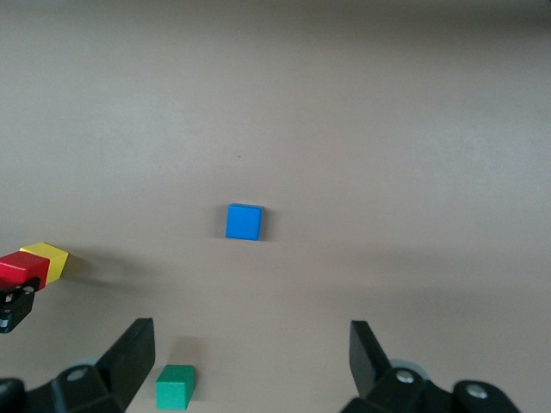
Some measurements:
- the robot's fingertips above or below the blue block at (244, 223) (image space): Below.
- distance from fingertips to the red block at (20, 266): 445 millimeters.
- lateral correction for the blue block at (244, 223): Left.
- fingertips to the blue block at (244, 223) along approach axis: 341 millimeters.
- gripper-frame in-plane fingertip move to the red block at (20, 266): Left by 338 millimeters / down by 53 millimeters.
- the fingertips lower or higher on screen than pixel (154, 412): Higher.
